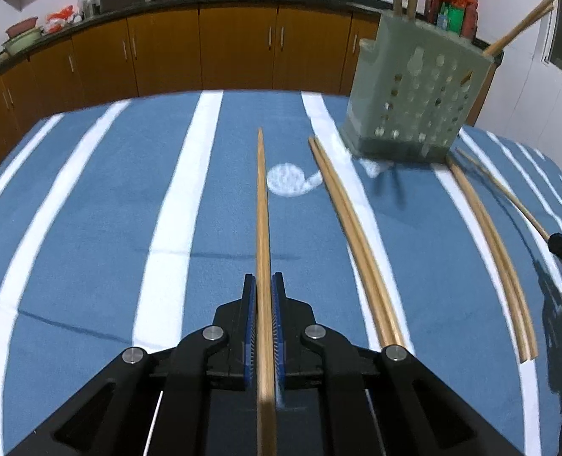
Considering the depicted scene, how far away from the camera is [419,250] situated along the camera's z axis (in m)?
0.179

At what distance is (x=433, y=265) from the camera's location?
17.1cm

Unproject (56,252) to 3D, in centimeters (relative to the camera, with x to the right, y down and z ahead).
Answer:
(-16.6, 2.1, 14.1)

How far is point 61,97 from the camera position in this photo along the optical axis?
1019mm

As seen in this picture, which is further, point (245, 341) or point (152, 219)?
point (152, 219)

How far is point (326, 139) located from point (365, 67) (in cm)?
8.8

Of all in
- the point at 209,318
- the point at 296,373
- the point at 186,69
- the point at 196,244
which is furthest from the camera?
the point at 186,69

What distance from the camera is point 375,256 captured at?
17.3 centimetres

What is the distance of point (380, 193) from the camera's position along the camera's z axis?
213 millimetres

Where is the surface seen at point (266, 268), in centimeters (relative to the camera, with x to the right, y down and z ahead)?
(-0.7, 2.1, 13.3)

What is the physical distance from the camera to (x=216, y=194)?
19.3 centimetres

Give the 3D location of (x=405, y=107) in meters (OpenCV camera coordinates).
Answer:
(0.115, -0.107, 0.200)

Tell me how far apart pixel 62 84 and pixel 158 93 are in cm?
67.5

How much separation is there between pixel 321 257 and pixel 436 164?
20.1 centimetres

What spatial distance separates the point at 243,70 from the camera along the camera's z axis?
116.8 cm

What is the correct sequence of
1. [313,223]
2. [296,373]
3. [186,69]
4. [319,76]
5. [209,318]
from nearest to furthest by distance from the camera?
[296,373], [209,318], [313,223], [186,69], [319,76]

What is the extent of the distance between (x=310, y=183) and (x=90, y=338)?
0.196 meters

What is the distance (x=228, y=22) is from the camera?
3.096ft

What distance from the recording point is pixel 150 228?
6.55 inches

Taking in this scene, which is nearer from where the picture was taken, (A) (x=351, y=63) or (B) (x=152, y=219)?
(B) (x=152, y=219)

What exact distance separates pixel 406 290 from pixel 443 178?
0.161 metres

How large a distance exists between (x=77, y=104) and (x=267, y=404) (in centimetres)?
179.1

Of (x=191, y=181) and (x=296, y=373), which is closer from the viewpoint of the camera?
(x=296, y=373)
